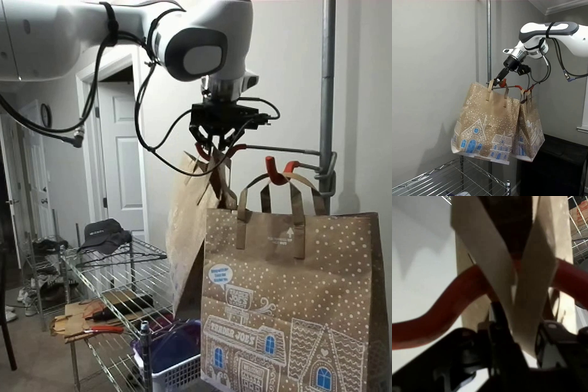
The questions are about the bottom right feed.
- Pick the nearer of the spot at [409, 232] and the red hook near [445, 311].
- the red hook near [445, 311]
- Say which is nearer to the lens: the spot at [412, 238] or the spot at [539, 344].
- the spot at [539, 344]
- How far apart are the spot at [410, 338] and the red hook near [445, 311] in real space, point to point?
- about 2.4 centimetres
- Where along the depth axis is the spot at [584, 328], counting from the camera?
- about 13.0 centimetres
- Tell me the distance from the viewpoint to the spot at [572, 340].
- about 12.0 centimetres
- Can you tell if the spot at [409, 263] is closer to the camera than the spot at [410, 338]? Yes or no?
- no
